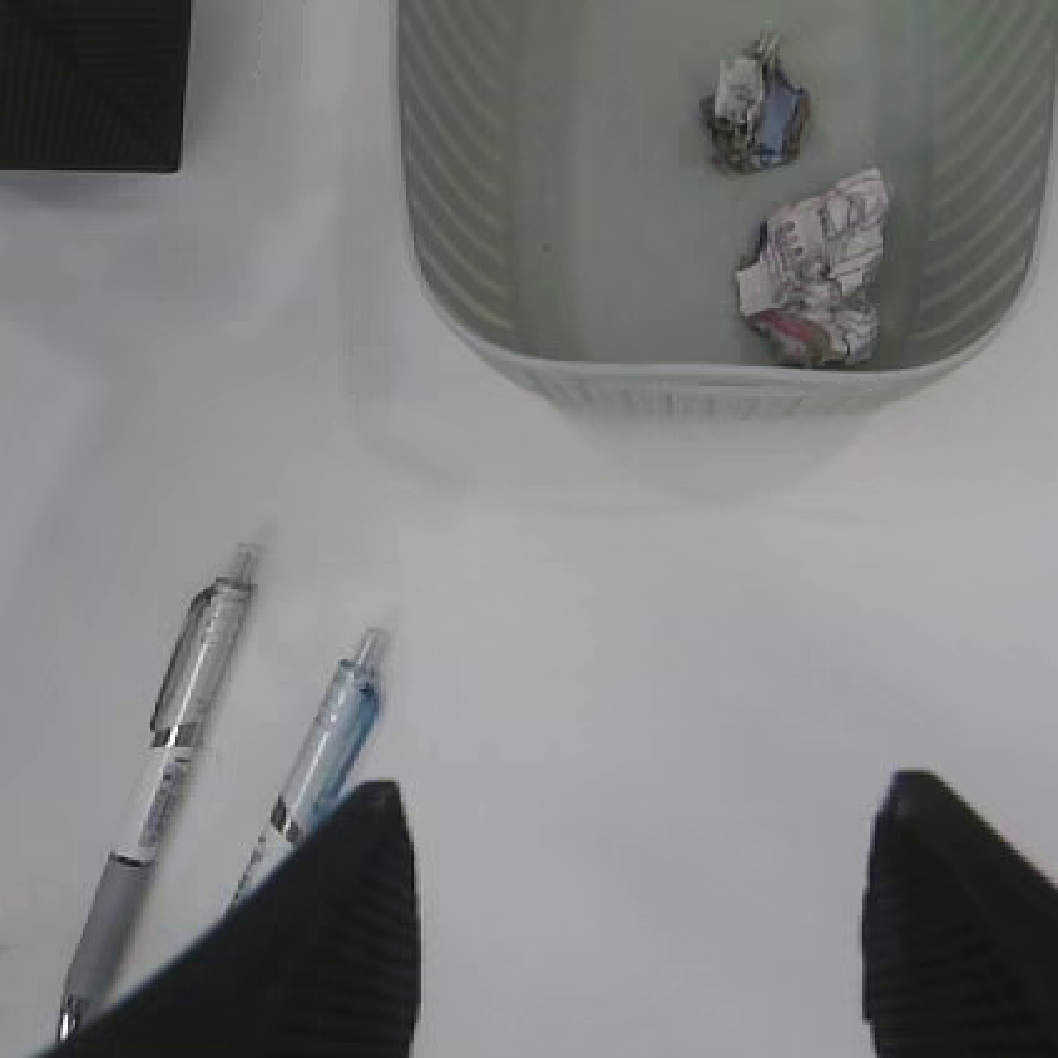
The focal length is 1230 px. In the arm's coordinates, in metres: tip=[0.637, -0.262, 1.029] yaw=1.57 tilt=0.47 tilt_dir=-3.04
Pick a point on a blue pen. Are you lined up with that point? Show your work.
Blue pen: at (352, 703)
Spot straight below the gripper: (659, 675)
Offset right in the picture ~ -0.090 m
Offset up in the picture ~ -0.007 m
Picture right, in the arm's axes = (cos(yaw), sin(yaw)) = (cos(1.57), sin(1.57)) = (0.001, 1.000)
Picture up, in the arm's axes = (-sin(yaw), cos(yaw)) = (-1.000, 0.001)
Move = offset right * picture right + offset up * picture up = -0.090 * (0.001, 1.000) + (-0.007) * (-1.000, 0.001) = (0.007, -0.090) m
Target = tip + move = (0.637, -0.262) + (0.007, -0.090) = (0.644, -0.352) m
Distance to move = sqrt(0.007**2 + (-0.090)**2) = 0.090 m
Lined up (within 0.02 m)? 0.090 >= 0.02, so no
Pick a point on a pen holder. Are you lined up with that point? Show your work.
Pen holder: at (6, 86)
Spot straight below the gripper: (659, 675)
Offset right in the picture ~ -0.176 m
Offset up in the picture ~ 0.163 m
Picture right, in the arm's axes = (cos(yaw), sin(yaw)) = (cos(1.57), sin(1.57)) = (0.001, 1.000)
Picture up, in the arm's axes = (-sin(yaw), cos(yaw)) = (-1.000, 0.001)
Move = offset right * picture right + offset up * picture up = -0.176 * (0.001, 1.000) + 0.163 * (-1.000, 0.001) = (-0.163, -0.176) m
Target = tip + move = (0.637, -0.262) + (-0.163, -0.176) = (0.474, -0.438) m
Distance to move = sqrt((-0.163)**2 + (-0.176)**2) = 0.240 m
Lined up (within 0.02 m)? 0.240 >= 0.02, so no
